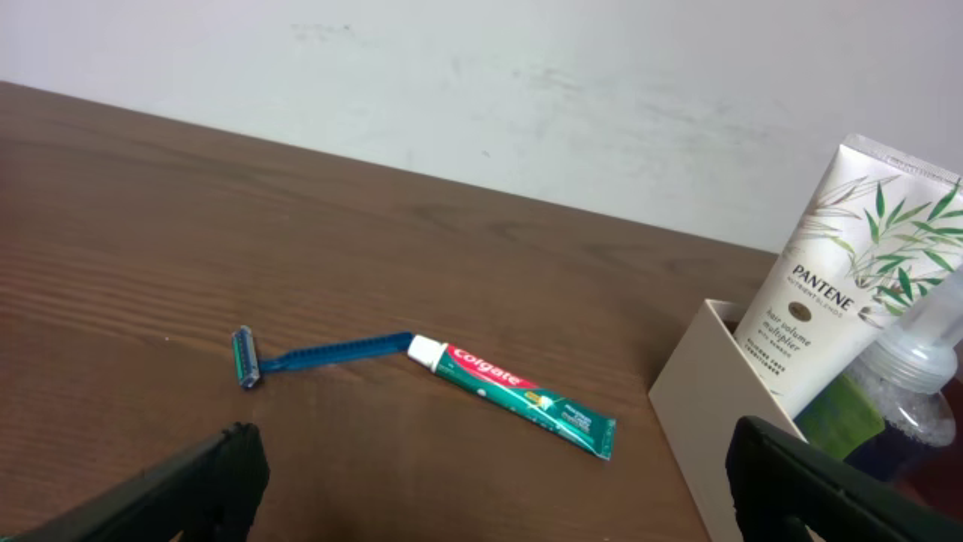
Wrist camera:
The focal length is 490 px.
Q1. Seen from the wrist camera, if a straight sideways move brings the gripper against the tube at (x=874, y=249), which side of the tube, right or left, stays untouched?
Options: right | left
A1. right

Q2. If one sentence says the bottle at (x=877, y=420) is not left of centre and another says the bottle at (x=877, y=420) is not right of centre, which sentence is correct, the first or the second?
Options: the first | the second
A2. the first

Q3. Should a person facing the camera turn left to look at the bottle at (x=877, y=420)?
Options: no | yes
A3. yes

